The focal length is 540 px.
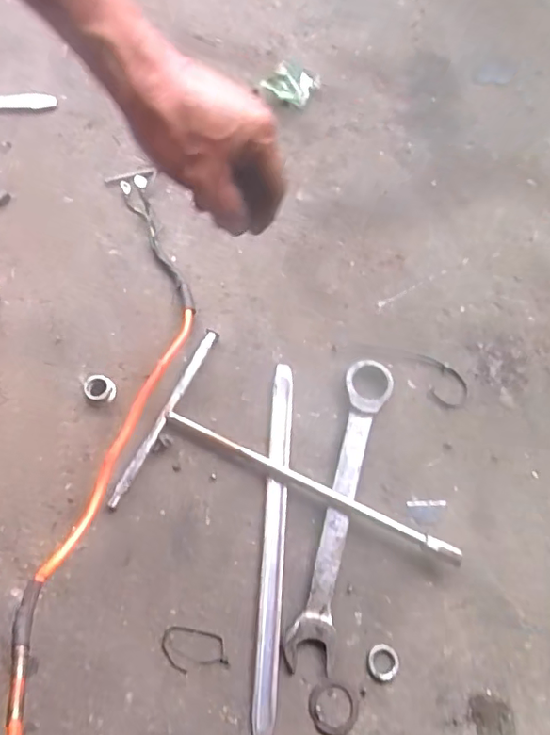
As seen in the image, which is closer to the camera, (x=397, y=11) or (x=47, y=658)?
(x=47, y=658)

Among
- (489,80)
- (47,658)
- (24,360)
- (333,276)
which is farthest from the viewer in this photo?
(489,80)

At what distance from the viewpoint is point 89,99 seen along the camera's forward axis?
58.4 cm

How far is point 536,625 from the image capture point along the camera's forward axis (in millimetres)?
434

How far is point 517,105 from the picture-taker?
0.63 metres

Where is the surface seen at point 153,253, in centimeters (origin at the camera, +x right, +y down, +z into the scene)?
(-11.8, -11.1, 52.5)

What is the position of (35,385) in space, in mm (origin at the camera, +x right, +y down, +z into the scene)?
(-211, 16, 474)

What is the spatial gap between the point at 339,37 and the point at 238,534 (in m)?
0.59

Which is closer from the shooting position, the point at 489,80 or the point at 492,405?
the point at 492,405

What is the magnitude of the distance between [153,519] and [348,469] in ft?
0.54

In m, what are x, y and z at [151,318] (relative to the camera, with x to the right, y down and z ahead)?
(-0.115, -0.046, 0.501)

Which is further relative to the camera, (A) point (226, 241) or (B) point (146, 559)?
(A) point (226, 241)

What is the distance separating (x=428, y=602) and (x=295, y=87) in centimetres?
54.1

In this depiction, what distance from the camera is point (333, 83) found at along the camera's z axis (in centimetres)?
62.8

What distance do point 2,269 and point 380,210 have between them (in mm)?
379

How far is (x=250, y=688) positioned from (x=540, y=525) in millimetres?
271

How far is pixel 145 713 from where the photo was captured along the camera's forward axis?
14.78 inches

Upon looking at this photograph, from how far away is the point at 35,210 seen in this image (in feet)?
1.77

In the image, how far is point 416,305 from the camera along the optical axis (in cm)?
52.6

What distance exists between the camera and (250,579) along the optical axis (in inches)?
16.89

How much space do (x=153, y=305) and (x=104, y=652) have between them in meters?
0.29

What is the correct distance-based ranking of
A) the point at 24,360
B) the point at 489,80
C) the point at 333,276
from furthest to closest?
the point at 489,80
the point at 333,276
the point at 24,360

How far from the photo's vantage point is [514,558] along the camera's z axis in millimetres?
451
